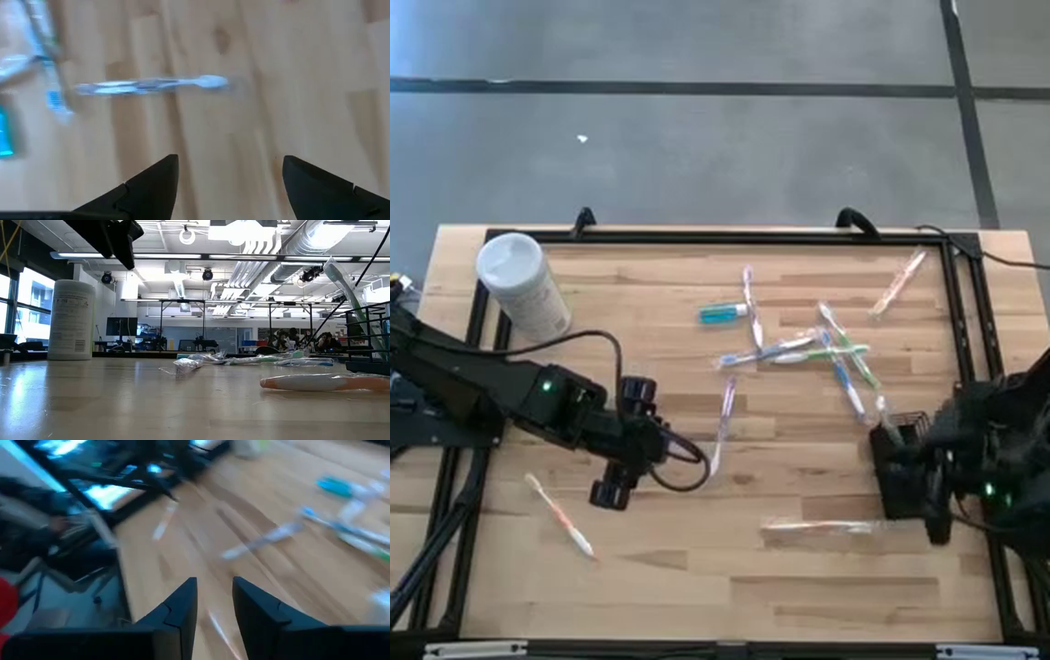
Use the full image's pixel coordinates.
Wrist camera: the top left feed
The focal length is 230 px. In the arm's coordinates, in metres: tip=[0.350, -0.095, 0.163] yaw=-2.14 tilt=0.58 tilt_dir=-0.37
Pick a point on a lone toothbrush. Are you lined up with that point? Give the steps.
Lone toothbrush: at (152, 84)
Where the gripper would land: (235, 175)
Error right in the image: about -0.097 m
Error up in the image: about 0.107 m
Image right, in the arm's axes = (cos(yaw), sin(yaw)) = (cos(-2.14), sin(-2.14)) = (-0.539, -0.842)
Image up, in the arm's axes = (-sin(yaw), cos(yaw)) = (0.842, -0.539)
Move = error right * image right + error up * image up = -0.097 * (-0.539, -0.842) + 0.107 * (0.842, -0.539) = (0.142, 0.024) m
Goal = tip + move = (0.350, -0.095) + (0.142, 0.024) = (0.492, -0.071) m
Distance to move = sqrt(0.142^2 + 0.024^2) = 0.144 m
Lined up (within 0.02 m)? 0.144 >= 0.02, so no
